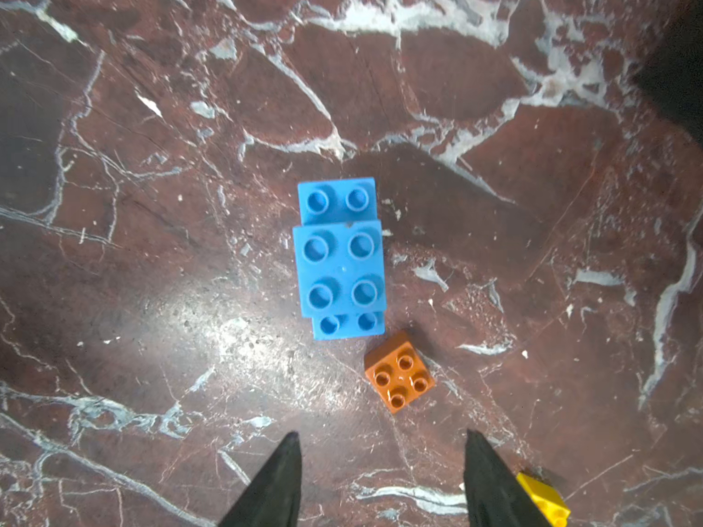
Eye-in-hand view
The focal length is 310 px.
How far is the blue brick located at 332,201 from the tool's pointing line, up or down, in the wrist camera image?
(A) 5.5 cm down
(B) 5.5 cm up
B
Looking at the image, how far left or right of the fingertips is the blue brick located at 332,201?
(A) 2.1 cm to the right
(B) 2.1 cm to the left
B
pointing line of jaws within 2 cm of the orange brick located at 400,377
(A) Yes
(B) No
B
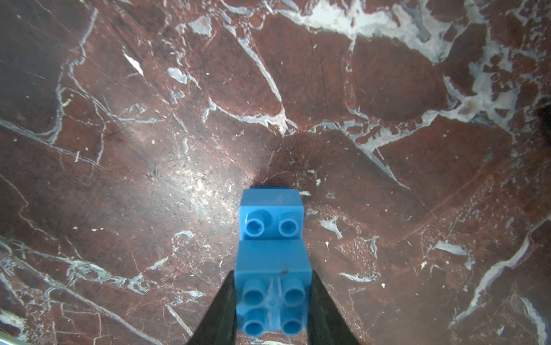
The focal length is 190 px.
How far is the blue brick located at 270,207 from the tool's pointing line, up or down, in the wrist camera image?
(A) 3.1 cm down
(B) 3.1 cm up
B
